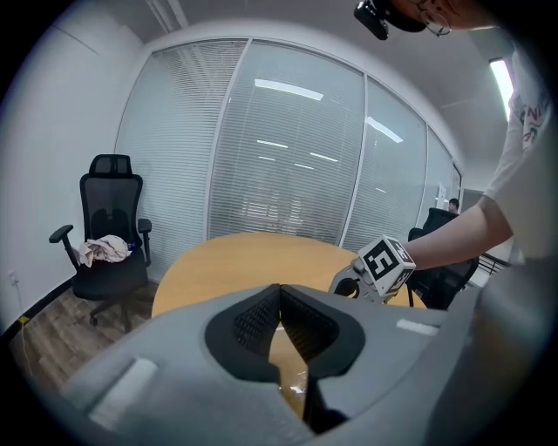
(1) How much distance separates the camera from the point at [302, 247]? Don't use digits.
Solution: Seventy-four centimetres
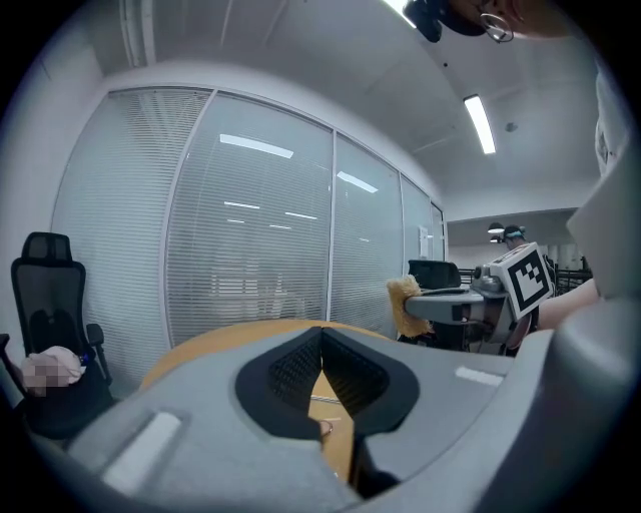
(2) How much distance separates the camera from the point at [356, 369]? Don't use digits.
Solution: Seven centimetres
